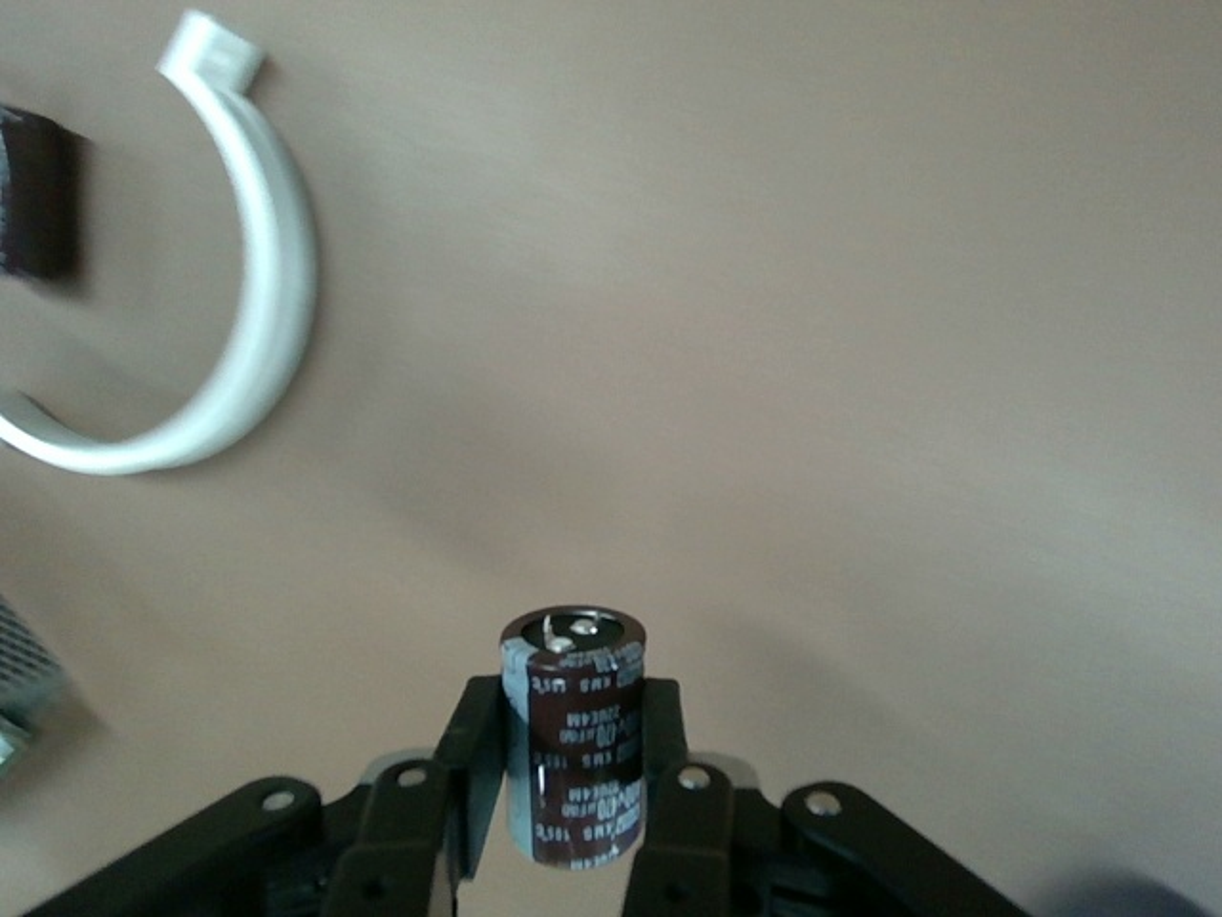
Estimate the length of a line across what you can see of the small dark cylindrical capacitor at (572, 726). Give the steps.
Actual size ≈ 5.4 cm
Opposite edges: (572, 606), (572, 868)
Size in the image = 868 − 606 = 262 px
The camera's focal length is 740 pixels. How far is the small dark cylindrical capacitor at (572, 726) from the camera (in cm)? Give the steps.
Depth = focal length × actual size / size in the image = 740 × 5.4 / 262 = 15.3 cm
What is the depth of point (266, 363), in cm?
27.9
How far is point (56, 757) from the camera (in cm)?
33.1
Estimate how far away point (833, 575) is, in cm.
26.6
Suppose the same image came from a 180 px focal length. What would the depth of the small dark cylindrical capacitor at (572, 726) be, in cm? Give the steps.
Depth = focal length × actual size / size in the image = 180 × 5.4 / 262 = 3.7 cm
